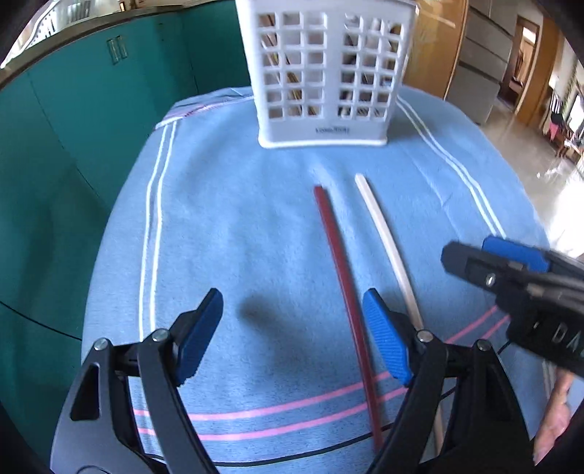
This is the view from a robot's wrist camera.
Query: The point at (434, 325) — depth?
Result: 0.119 metres from the camera.
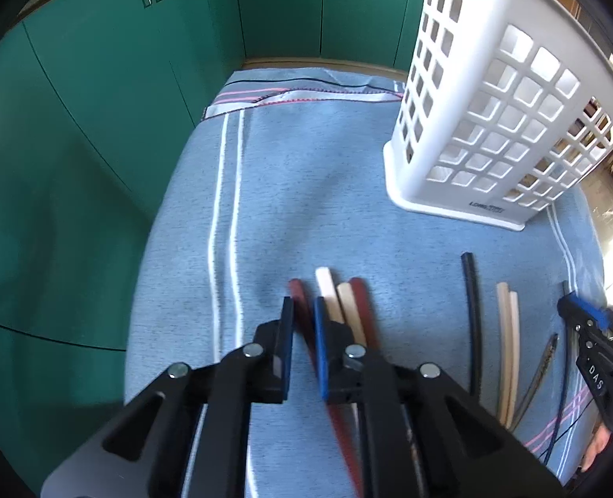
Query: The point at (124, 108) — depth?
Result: 0.362 metres from the camera.
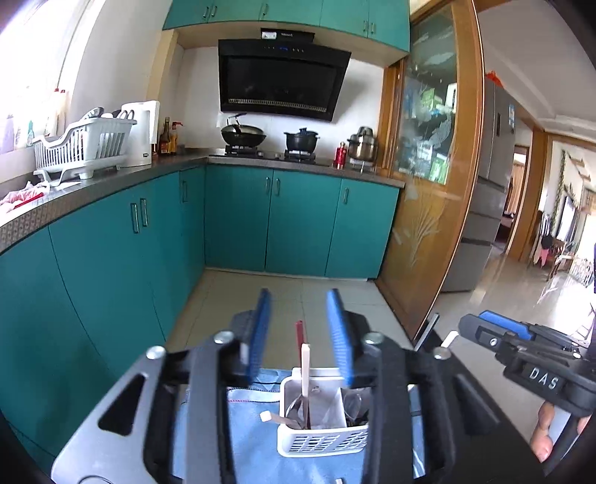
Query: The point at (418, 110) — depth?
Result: 1.241 metres from the camera.
